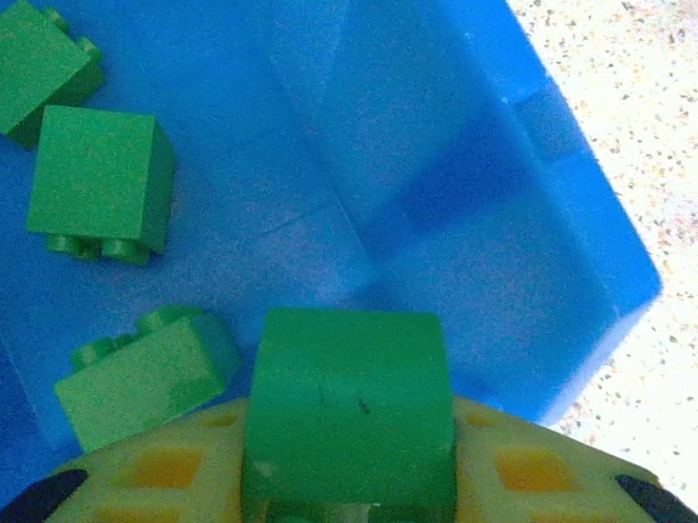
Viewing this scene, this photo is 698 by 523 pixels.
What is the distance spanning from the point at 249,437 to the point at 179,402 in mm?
39

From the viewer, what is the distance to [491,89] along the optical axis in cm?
7.3

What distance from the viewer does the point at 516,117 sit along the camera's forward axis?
2.86 inches

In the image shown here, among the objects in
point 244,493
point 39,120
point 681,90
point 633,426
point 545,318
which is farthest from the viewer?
point 681,90

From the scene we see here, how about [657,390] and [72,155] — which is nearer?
[72,155]

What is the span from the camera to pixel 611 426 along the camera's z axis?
0.616ft

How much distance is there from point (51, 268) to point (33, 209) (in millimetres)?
35

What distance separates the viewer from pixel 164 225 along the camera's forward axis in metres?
0.160

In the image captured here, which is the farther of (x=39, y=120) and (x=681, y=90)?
(x=681, y=90)

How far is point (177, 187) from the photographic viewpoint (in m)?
0.169

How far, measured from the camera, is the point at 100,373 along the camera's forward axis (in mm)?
98

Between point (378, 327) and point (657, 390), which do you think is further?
point (657, 390)

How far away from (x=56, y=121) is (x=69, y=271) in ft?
0.171

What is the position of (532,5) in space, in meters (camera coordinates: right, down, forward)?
(0.081, -0.113, 0.205)

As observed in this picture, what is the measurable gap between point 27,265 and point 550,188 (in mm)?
165

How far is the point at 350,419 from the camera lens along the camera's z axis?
70 millimetres

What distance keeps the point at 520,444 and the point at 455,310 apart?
5.7cm

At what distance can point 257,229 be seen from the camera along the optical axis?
0.565 feet

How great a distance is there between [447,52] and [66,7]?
6.49 inches

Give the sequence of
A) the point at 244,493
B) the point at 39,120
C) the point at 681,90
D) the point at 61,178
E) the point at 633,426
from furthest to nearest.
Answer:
the point at 681,90, the point at 633,426, the point at 39,120, the point at 61,178, the point at 244,493

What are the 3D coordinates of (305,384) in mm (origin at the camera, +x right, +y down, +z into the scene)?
(-7, 19, 72)

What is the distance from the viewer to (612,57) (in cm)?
20.8

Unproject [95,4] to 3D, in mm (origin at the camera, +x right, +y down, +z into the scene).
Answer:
(-96, -97, 172)
